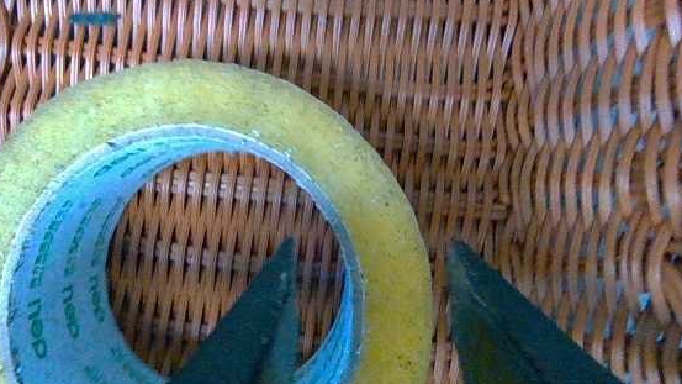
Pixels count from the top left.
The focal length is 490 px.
1. The basket at (497, 3) lands on which side, left or right, if the image is flipped side-to-side?
A. left
B. right
A.
2. If a pan meant to centre the tape at (31, 352) went the wrong way, which edge of the view would the tape at (31, 352) drift toward, left or right?
A. right
B. left
B.
3. Which half of a mirrored copy of this photo contains the tape at (31, 352), right or left?
A. left
B. right
B.
